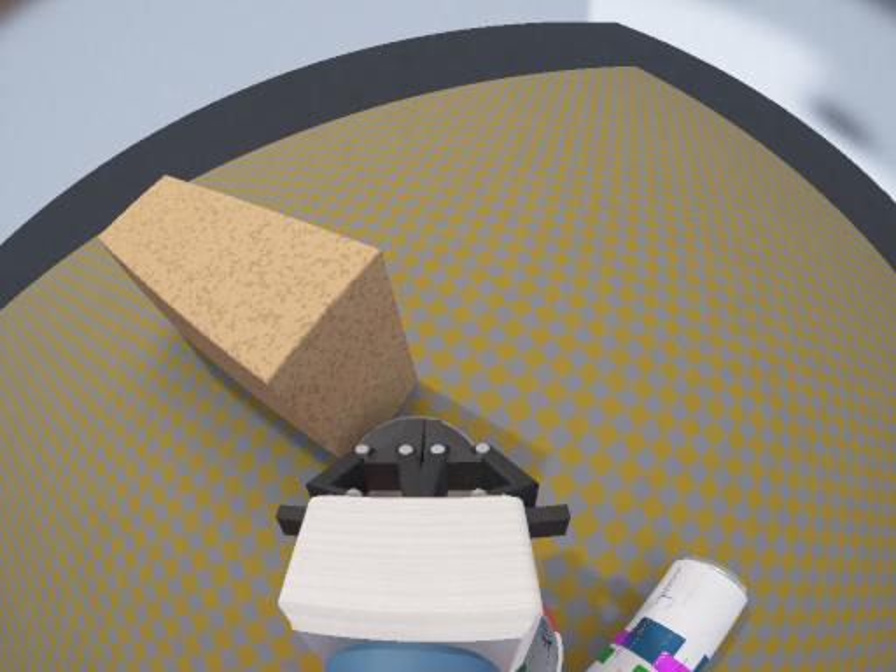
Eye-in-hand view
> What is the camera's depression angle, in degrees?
57
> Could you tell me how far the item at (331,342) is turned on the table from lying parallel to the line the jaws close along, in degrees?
32
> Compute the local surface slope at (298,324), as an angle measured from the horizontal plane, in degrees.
1
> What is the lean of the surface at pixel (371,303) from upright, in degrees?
0
